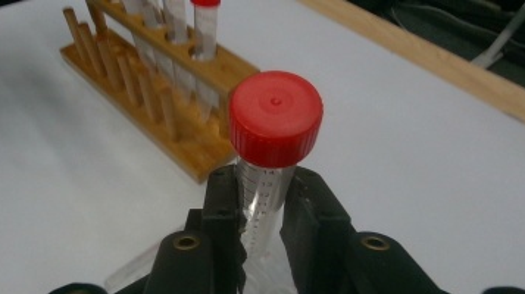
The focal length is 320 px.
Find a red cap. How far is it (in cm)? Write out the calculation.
Location: (275, 106)
Edge pixels: (276, 71), (276, 166)
Apparent size = 166 - 71 = 95 px
Actual size: about 1.8 cm
Depth = focal length * actual size / apparent size = 320 * 1.8 / 95 = 6.1 cm
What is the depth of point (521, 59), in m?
1.445
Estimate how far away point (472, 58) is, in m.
1.450
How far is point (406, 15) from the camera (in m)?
1.651
